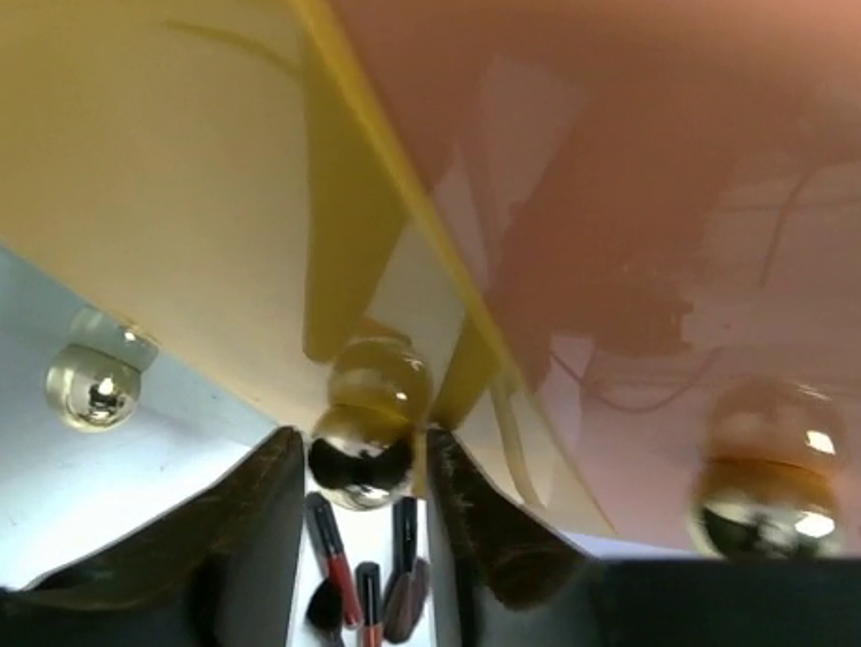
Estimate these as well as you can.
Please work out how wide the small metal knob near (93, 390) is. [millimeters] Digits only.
22
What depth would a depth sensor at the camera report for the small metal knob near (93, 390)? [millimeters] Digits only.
178
